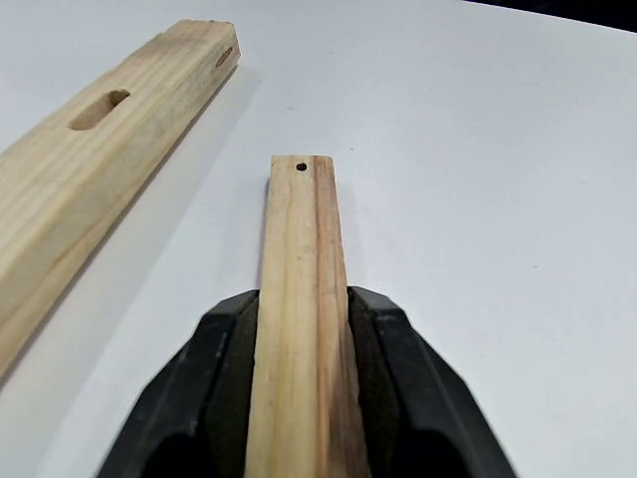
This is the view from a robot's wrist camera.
**Question:** Assess if the spot at (204, 198) is at a larger distance from the camera than the spot at (31, 180). Write 1 for yes and 0 for no.
**Answer:** 1

**Question:** In this picture, how far from the camera is the spot at (15, 177)?
**Answer:** 4.1 in.

**Question:** If I'm looking through this camera, how far away is the spot at (352, 227)?
**Answer:** 5.3 in.

**Question:** distance from camera to the spot at (14, 424)?
**Answer:** 3.3 in.

**Question:** Estimate how far from the lens the spot at (210, 241) is.
**Answer:** 5.0 in.

**Question:** Taking depth into account, what's the distance between the spot at (210, 241) and the spot at (352, 227)?
**Answer:** 2.4 in.

**Question:** What's the z-distance of the spot at (103, 260) from the camera?
**Answer:** 4.6 in.

